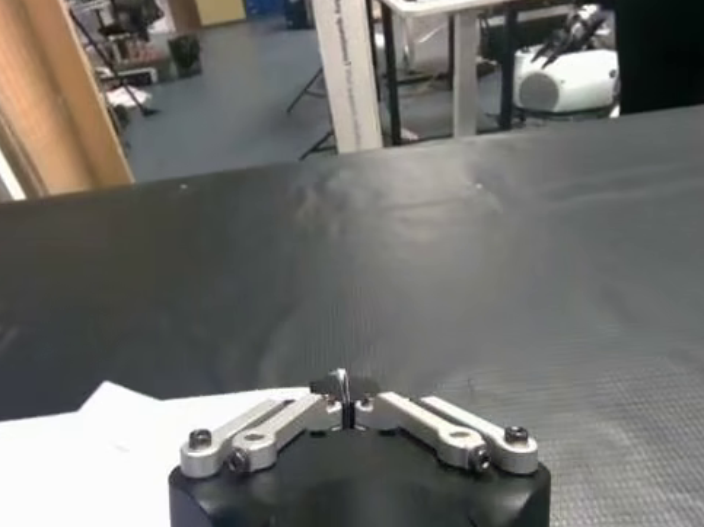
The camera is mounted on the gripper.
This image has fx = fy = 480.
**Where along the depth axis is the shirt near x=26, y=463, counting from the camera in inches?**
9 in

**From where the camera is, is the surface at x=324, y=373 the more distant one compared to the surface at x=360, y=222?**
no

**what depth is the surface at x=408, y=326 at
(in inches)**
11 in

